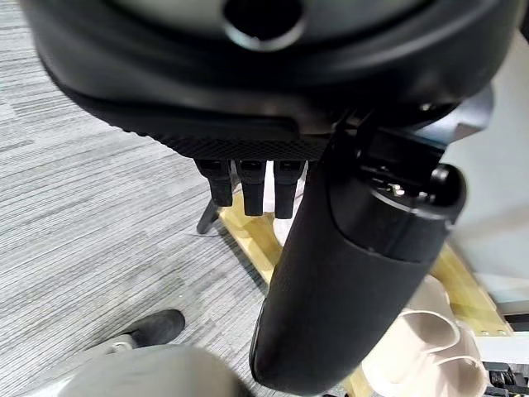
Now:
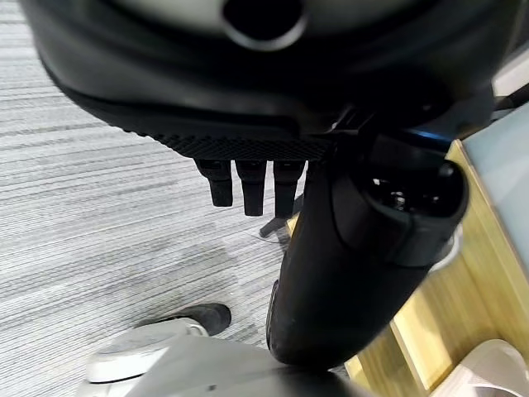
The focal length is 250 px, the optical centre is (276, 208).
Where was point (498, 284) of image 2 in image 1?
hidden
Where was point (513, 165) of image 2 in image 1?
hidden
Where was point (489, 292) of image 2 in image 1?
hidden
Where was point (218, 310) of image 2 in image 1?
[169, 316]
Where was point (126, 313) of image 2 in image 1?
[70, 344]
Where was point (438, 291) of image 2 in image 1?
hidden
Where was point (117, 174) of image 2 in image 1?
[23, 203]
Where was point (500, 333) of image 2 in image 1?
hidden
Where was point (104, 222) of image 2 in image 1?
[20, 258]
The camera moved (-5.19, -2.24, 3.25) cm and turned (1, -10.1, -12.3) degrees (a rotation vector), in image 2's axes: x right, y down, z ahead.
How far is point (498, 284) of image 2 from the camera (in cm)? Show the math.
Match in image 1: hidden, so can't triangulate
Estimated depth ≈ 44.2 cm
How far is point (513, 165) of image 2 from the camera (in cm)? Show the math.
Match in image 1: hidden, so can't triangulate
Estimated depth ≈ 41.7 cm
